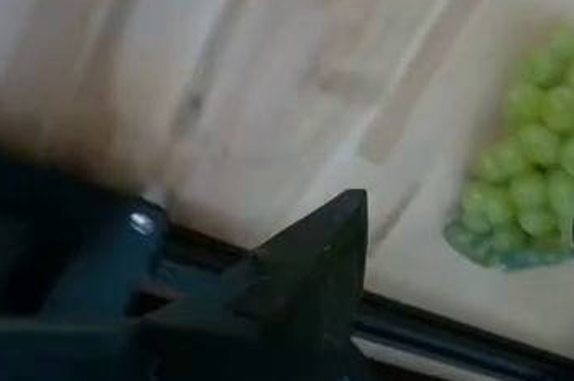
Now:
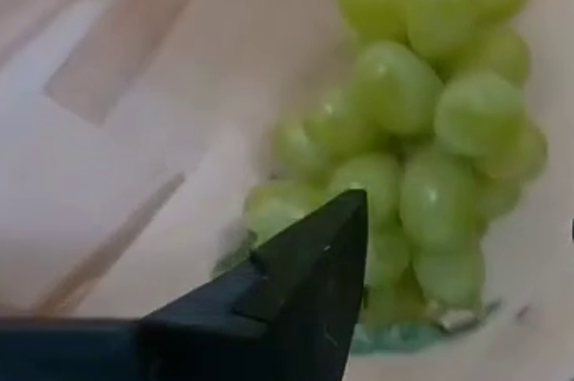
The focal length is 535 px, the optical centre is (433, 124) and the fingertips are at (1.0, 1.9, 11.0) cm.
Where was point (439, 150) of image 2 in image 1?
[564, 172]
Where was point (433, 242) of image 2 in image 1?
[565, 213]
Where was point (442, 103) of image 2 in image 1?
[563, 153]
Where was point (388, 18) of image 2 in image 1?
[532, 108]
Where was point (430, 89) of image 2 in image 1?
[557, 145]
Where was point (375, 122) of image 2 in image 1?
[530, 160]
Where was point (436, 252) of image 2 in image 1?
[566, 217]
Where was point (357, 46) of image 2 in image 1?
[517, 123]
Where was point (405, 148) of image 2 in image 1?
[547, 170]
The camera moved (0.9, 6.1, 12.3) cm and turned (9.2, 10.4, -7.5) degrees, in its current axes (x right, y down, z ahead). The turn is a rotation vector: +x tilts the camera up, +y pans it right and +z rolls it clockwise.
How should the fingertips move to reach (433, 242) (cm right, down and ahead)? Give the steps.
Same point in image 1: (565, 213)
Lens distortion: small
Without the rotation = (565, 213) rotated by (-9.2, -10.4, 7.5) degrees = (450, 312)
Disparity in y = 312 − 242 = 70 px
Pixels from centre = 312 − 124 = 188 px
Depth = (focal length × move down − pixels from centre × move ahead) / disparity = (535 × 6.1 − 188 × 12.3) / 70 = (3263.5 − 2312.4) / 70 = 951.1 / 70 = 13.6 cm
Right of the camera = (x − centre x) × depth / focal length = (433 − 433) × 13.6 / 535 = 0.0 cm
Down from the camera = (y − centre y) × depth / focal length = (242 − 124) × 13.6 / 535 = 3.0 cm
From the fingertips = (right, down, depth) − fingertips = (0.0, 3.0, 13.6) − (1.0, 1.9, 11.0) = (-1.0, 1.1, 2.6) cm
Is that point where the fingertips would close? no
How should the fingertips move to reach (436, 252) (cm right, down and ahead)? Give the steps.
Same point in image 1: (566, 217)
Lens distortion: small
Without the rotation = (566, 217) rotated by (-9.2, -10.4, 7.5) degrees = (451, 316)
Disparity in y = 316 − 252 = 64 px
Pixels from centre = 316 − 124 = 192 px
Depth = (focal length × move down − pixels from centre × move ahead) / disparity = (535 × 6.1 − 192 × 12.3) / 64 = (3263.5 − 2361.6) / 64 = 901.9 / 64 = 14.1 cm
Right of the camera = (x − centre x) × depth / focal length = (436 − 433) × 14.1 / 535 = 0.1 cm
Down from the camera = (y − centre y) × depth / focal length = (252 − 124) × 14.1 / 535 = 3.4 cm
From the fingertips = (right, down, depth) − fingertips = (0.1, 3.4, 14.1) − (1.0, 1.9, 11.0) = (-0.9, 1.5, 3.1) cm
Is that point where the fingertips would close? no
